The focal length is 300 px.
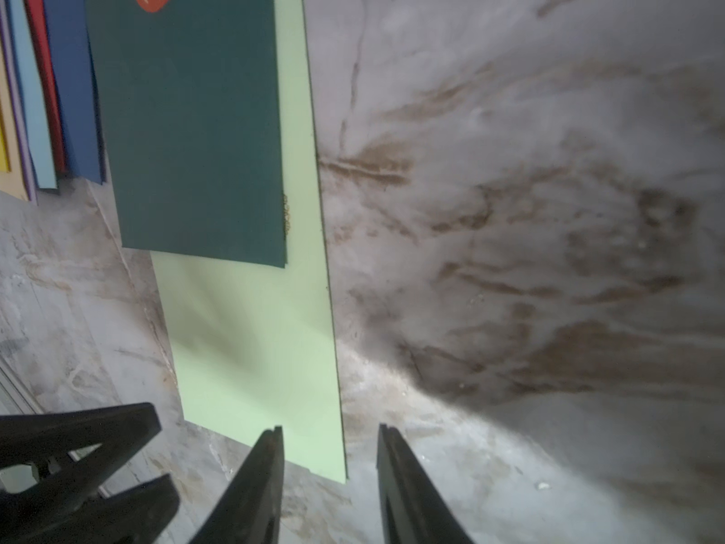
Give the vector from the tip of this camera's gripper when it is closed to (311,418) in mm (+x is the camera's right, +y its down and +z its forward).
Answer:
(-14, 10, 40)

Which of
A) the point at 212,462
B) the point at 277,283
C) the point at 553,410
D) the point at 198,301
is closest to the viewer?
the point at 553,410

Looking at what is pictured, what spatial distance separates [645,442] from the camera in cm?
8.9

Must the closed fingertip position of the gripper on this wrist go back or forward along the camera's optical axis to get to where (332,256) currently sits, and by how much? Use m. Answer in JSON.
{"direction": "forward", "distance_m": 0.018}

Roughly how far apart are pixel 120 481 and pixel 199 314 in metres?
0.210

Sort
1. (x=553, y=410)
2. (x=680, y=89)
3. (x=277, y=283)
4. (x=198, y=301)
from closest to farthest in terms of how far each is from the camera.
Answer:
(x=680, y=89), (x=553, y=410), (x=277, y=283), (x=198, y=301)

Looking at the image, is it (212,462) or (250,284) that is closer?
(250,284)

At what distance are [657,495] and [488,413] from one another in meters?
0.042

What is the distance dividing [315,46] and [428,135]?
4.7 cm

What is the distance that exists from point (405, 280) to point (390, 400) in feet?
0.145

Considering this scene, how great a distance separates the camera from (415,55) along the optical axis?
0.088 metres

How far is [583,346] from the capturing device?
0.291ft

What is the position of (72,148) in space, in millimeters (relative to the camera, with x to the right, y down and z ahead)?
(-169, -67, 160)

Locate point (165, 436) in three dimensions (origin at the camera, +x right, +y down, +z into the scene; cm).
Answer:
(-13.3, 10.3, 19.3)

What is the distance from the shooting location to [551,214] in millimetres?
85

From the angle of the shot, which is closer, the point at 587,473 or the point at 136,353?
the point at 587,473

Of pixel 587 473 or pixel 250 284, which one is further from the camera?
pixel 250 284

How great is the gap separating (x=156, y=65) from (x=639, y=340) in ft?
0.623

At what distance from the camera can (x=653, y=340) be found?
0.272ft

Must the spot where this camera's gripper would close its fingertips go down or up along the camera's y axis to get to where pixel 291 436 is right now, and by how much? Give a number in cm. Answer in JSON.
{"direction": "down", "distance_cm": 2.3}

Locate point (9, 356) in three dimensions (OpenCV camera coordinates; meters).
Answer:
(-0.390, 0.087, 0.296)

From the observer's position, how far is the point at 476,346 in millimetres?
100

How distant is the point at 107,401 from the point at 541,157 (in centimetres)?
30.5

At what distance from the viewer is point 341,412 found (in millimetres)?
127

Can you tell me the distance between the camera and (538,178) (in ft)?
0.275

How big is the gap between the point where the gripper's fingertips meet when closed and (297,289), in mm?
54

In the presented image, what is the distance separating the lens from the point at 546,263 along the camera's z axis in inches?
3.44
